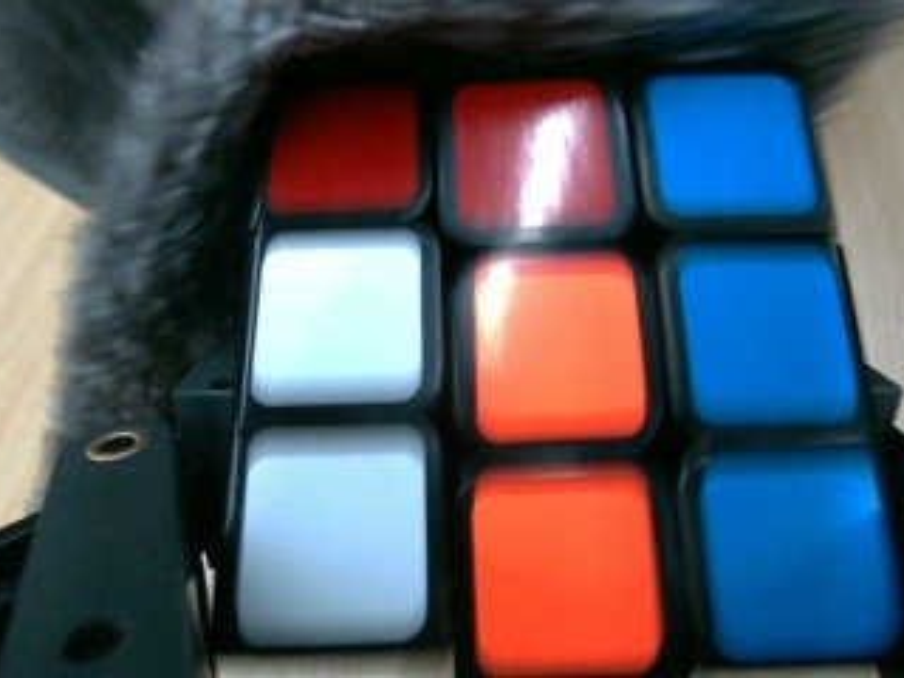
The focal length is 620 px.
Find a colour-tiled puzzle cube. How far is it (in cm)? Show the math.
Pixel: (543, 368)
Endpoints: (242, 381), (863, 369)
Apparent span = sqrt((863 - 242)**2 + (381 - 369)**2) = 621 px
Real span ~ 7.1 cm
Distance from the camera = focal length * real span / apparent span = 620 * 7.1 / 621 = 7.1 cm
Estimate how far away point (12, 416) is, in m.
0.23
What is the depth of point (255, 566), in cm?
6.7
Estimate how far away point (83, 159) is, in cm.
9.2
